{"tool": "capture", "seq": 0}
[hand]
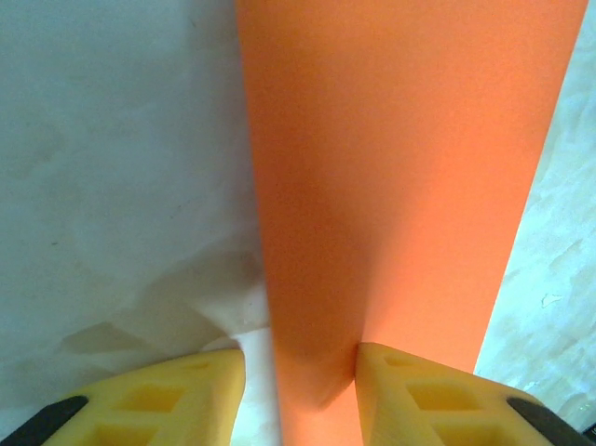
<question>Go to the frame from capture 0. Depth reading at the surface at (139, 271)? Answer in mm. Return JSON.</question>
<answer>{"answer_mm": 68}</answer>
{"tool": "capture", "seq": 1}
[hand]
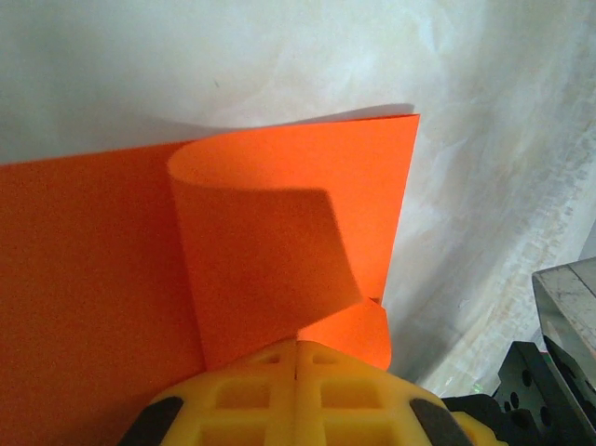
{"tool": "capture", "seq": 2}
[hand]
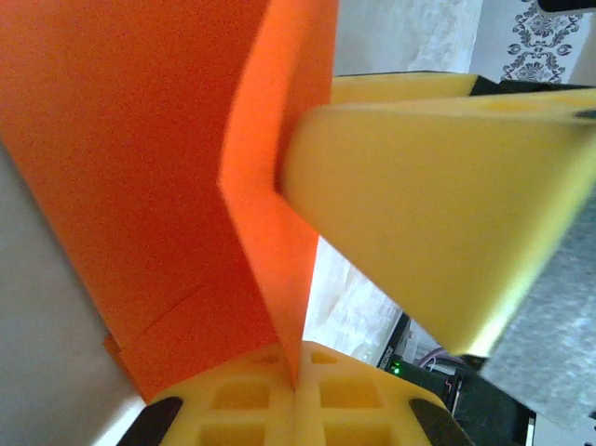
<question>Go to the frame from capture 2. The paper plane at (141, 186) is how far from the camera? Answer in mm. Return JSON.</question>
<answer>{"answer_mm": 70}</answer>
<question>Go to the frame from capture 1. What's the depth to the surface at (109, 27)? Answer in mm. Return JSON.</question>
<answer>{"answer_mm": 43}</answer>
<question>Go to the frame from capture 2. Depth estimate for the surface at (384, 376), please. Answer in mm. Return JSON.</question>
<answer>{"answer_mm": 72}</answer>
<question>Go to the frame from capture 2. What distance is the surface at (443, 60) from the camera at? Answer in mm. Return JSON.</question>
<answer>{"answer_mm": 303}</answer>
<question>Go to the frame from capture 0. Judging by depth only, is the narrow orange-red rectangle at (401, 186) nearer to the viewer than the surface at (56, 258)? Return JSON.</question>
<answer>{"answer": false}</answer>
